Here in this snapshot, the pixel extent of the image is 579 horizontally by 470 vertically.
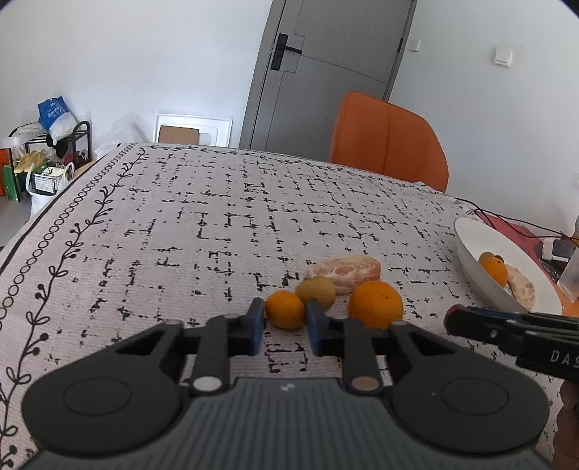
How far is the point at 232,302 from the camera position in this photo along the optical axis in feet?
0.556

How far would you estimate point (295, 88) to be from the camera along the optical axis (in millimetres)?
1411

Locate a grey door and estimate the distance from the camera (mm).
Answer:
(326,76), 1392 mm

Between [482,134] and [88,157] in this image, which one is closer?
[482,134]

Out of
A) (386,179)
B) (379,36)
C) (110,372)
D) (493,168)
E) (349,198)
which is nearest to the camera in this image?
(110,372)

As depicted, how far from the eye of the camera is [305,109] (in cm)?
150.0

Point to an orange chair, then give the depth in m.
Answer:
(389, 144), 0.761 m

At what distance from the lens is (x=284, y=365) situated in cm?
14.3

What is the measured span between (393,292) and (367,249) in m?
0.093

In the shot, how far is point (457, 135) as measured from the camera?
1.010 meters

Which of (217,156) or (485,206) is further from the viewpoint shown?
(485,206)

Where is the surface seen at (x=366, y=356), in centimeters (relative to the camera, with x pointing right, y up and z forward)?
(2.4, -3.4, 7.3)

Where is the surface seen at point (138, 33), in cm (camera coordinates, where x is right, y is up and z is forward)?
(-84.6, 118.3, 100.4)

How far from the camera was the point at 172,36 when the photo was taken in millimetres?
1078

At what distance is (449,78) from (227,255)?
1.460 m

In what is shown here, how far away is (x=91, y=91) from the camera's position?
3.669ft

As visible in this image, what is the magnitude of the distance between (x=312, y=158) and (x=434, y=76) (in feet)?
3.087

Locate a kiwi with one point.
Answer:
[316,293]

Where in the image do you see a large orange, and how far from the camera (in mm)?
[376,304], 160 mm

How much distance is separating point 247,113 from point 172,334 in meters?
1.594

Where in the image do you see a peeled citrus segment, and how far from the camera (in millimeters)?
[345, 269], 198 millimeters

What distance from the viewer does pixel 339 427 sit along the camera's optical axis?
4.5cm
